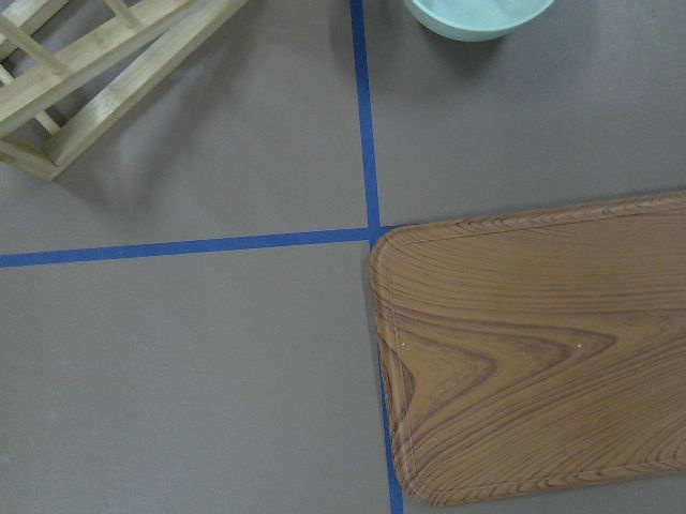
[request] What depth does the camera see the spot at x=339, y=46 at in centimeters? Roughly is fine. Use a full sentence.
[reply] From where the picture was taken, the spot at x=339, y=46 is about 41 cm away.
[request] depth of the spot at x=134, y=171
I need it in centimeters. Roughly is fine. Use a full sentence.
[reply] The spot at x=134, y=171 has a depth from the camera of 40 cm.
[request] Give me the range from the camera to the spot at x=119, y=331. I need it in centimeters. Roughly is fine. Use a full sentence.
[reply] Measured from the camera, the spot at x=119, y=331 is 40 cm away.
